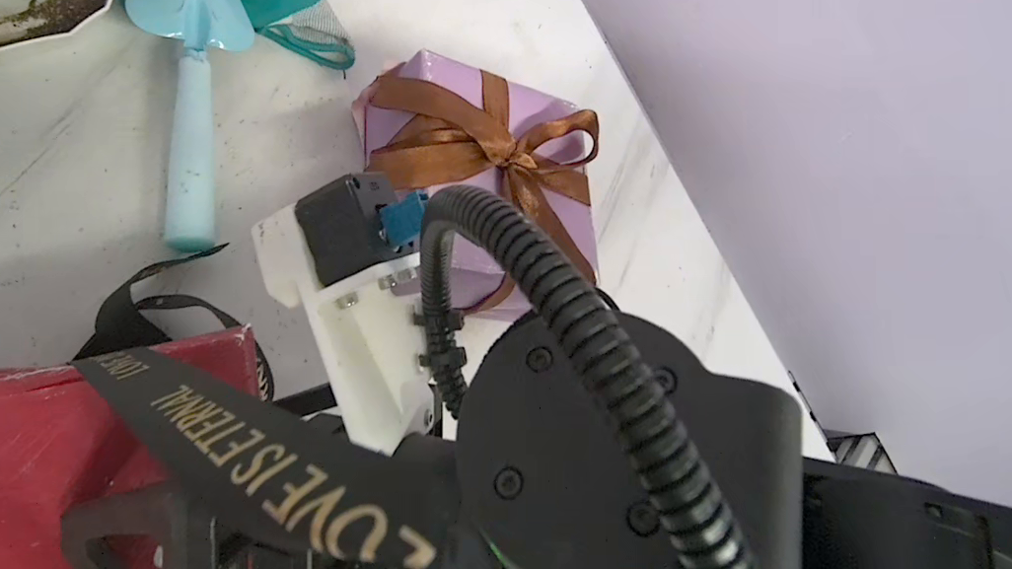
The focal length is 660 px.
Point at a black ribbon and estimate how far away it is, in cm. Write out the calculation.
Pixel: (274, 470)
Endpoints: (230, 525), (280, 408)
Apparent size = √((280 − 230)² + (525 − 408)²) = 127 px
Physical size ≈ 2.8 cm
Depth = focal length × physical size / apparent size = 660 × 2.8 / 127 = 14.6 cm
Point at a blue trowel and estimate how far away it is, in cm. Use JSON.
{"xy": [188, 142], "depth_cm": 36.1}
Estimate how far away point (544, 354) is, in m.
0.153
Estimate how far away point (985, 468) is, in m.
0.586
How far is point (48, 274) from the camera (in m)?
0.327
